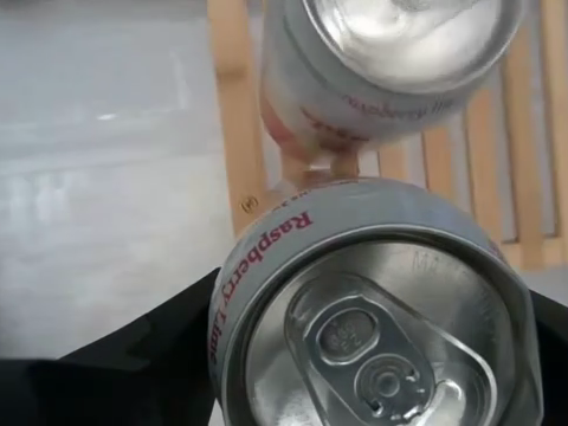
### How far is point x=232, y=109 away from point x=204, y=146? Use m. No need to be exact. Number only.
0.17

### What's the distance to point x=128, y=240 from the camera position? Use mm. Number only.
366

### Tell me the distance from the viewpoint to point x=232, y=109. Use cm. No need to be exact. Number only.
20

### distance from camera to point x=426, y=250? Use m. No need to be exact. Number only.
0.07

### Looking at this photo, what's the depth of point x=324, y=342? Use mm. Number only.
68

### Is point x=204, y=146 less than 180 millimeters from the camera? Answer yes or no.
no

